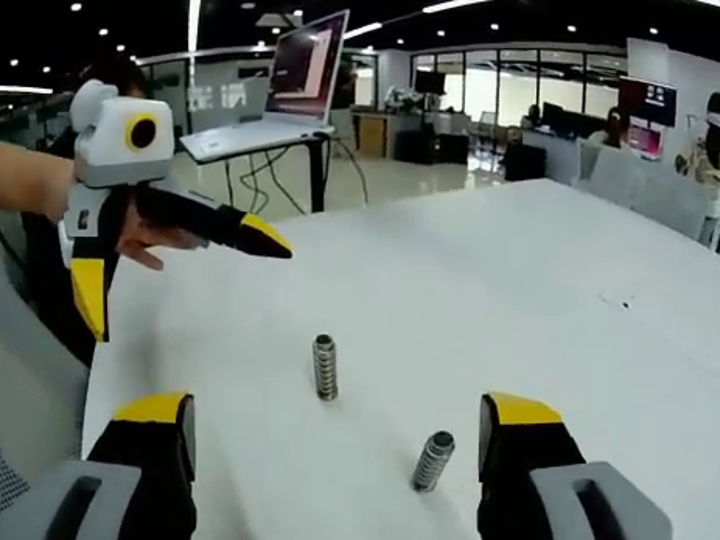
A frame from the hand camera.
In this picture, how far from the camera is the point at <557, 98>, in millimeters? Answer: Approx. 4196 mm
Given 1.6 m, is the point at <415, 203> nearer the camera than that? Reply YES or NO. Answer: YES
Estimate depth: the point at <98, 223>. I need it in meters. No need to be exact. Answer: Approx. 0.16 m
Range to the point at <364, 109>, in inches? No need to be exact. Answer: Approx. 205 in
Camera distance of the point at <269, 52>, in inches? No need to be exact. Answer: Approx. 187 in
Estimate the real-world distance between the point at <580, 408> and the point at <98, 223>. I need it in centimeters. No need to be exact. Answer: Approx. 38 cm
